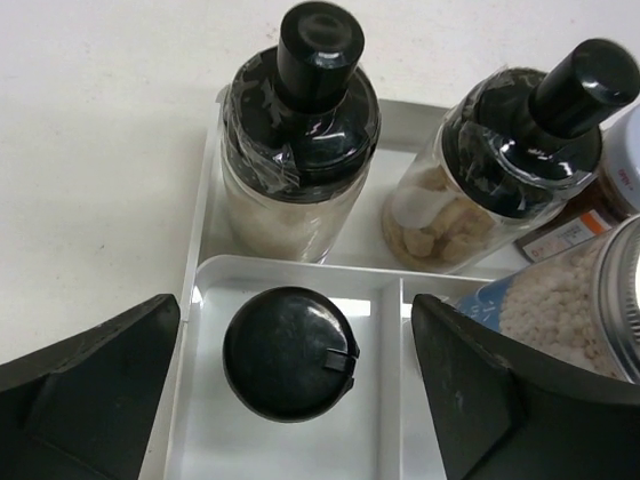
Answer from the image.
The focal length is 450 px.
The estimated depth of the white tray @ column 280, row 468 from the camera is 9 in.
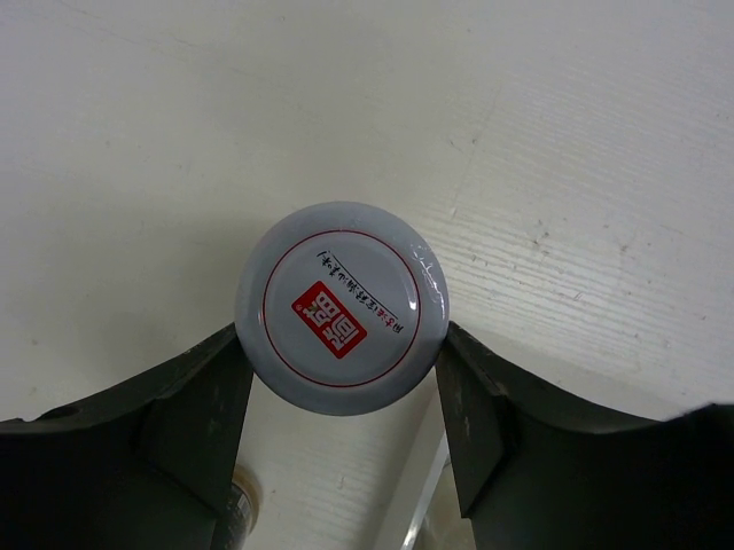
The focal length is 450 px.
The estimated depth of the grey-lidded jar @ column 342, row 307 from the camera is 5 in.
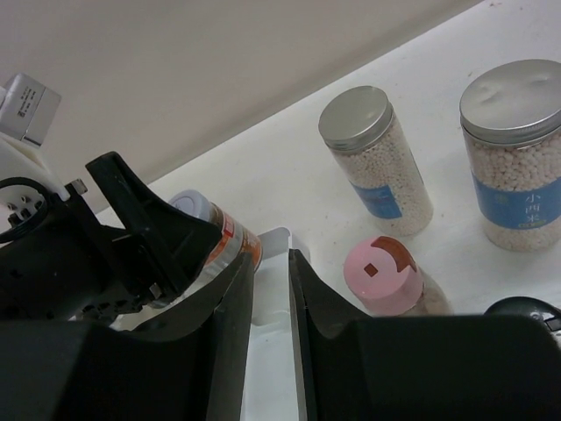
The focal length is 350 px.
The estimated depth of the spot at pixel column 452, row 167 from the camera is 14 in.
